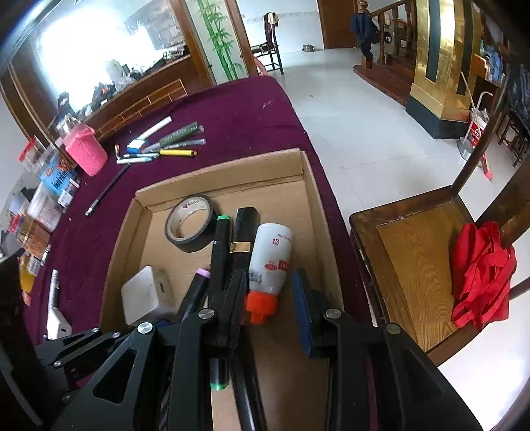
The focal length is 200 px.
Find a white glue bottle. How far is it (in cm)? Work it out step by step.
Location: (270, 251)
Opposite edges: (258, 323), (276, 223)
Span in the image = √((276 − 258)² + (323 − 223)²) = 102 px
Actual span ≈ 7.2 cm
Distance = focal length × actual span / span in the image = 200 × 7.2 / 102 = 14.1 cm
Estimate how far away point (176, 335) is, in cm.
6.7
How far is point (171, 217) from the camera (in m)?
0.20
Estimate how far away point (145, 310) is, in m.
0.14
